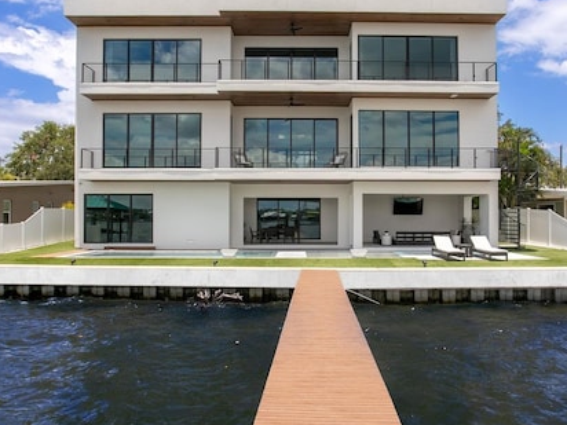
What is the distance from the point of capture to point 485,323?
12505mm

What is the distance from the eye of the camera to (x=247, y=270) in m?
15.4

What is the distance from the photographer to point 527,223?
23831mm

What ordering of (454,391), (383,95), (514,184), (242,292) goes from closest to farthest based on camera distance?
(454,391) → (242,292) → (383,95) → (514,184)

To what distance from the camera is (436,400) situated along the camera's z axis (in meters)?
7.83

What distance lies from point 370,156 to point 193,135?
8.49m

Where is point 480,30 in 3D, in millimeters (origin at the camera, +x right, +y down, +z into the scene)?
(9309, -8556, 21121)

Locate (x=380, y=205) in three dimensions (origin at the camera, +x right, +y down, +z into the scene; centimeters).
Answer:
(514, -37, 2401)

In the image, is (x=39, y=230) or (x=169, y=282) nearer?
(x=169, y=282)

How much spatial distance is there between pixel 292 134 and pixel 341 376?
55.5 ft

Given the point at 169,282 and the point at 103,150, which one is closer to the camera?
the point at 169,282

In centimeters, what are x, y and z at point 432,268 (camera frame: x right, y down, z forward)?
(495, 186, 1494)

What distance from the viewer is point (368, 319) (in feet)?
43.0

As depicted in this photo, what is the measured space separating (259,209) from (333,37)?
926 centimetres

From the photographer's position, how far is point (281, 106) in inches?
891

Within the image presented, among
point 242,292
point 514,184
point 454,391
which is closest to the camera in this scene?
point 454,391

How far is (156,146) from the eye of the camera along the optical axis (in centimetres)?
2243

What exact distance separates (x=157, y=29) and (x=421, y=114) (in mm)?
13048

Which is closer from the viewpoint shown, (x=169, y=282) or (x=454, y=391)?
(x=454, y=391)

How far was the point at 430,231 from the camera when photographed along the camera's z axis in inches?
924

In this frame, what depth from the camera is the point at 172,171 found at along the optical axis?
840 inches

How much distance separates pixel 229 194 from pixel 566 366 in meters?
15.9

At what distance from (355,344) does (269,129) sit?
52.3 ft
